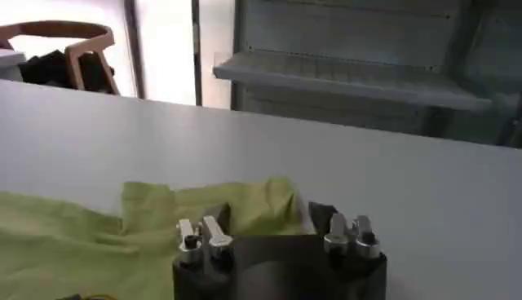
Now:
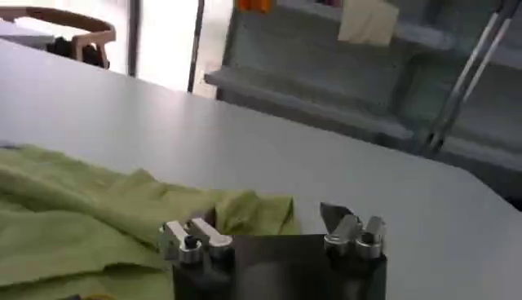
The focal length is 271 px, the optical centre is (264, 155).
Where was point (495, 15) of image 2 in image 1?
out of view
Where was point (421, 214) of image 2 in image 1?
out of view
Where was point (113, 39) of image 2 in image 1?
[112, 42]
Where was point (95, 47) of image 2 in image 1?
[92, 54]
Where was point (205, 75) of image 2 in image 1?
[214, 69]
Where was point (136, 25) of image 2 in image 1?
[133, 23]
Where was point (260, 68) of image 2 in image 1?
[277, 49]
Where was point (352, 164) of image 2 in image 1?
[474, 205]
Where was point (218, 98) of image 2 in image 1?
[233, 91]
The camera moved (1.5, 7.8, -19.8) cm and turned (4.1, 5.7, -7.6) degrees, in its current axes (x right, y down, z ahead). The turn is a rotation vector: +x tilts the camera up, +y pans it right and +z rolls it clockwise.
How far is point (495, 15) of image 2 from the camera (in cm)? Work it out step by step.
In image 1: out of view, so can't triangulate
Depth by eye ≈ 85.1 cm
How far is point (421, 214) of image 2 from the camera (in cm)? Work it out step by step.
In image 1: out of view, so can't triangulate
Depth by eye ≈ 37.1 cm
